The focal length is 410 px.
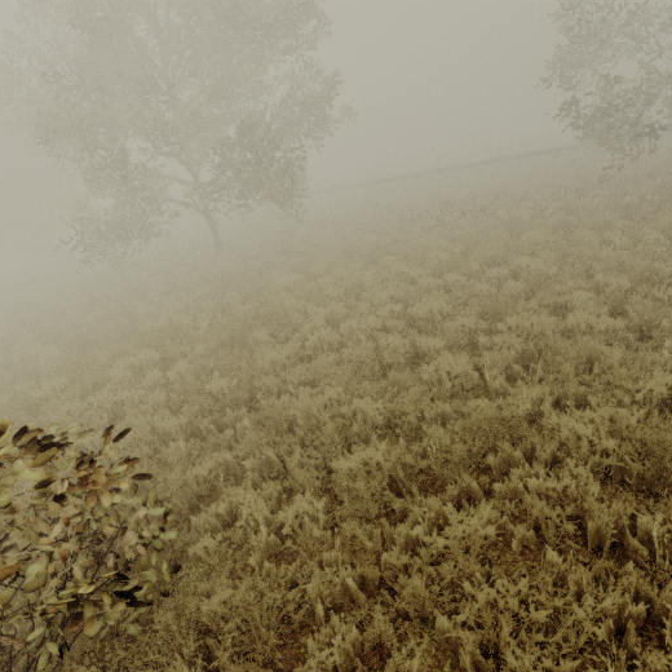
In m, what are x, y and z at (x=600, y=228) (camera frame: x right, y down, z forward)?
(7.29, -2.99, 11.64)

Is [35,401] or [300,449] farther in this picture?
[35,401]

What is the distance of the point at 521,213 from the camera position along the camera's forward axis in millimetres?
14479

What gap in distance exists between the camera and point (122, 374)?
323 inches

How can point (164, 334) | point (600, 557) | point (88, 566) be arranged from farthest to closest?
1. point (164, 334)
2. point (600, 557)
3. point (88, 566)

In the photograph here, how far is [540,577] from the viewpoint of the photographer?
3.41 metres

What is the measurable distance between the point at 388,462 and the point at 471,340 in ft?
12.7

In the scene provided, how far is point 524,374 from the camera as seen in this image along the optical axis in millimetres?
6478

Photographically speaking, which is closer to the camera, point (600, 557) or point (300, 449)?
point (600, 557)

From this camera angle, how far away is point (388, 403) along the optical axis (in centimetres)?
612

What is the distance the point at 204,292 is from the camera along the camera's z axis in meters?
13.3

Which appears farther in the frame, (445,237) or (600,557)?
(445,237)

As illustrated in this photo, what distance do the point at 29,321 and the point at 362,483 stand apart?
15.8 meters

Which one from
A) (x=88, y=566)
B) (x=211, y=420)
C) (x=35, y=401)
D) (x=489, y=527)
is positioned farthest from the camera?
(x=35, y=401)

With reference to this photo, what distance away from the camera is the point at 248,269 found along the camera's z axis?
15.6 metres

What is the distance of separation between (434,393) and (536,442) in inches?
67.2

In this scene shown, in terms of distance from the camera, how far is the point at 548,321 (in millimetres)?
7015

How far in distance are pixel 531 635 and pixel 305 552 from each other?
221cm

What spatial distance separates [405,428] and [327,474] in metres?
1.19

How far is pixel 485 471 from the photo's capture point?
501cm

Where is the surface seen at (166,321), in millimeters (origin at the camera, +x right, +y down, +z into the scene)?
(-4794, -420, 11503)

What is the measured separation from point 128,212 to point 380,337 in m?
15.4

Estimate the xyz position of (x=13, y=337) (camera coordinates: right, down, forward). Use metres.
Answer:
(-10.69, 0.06, 13.40)
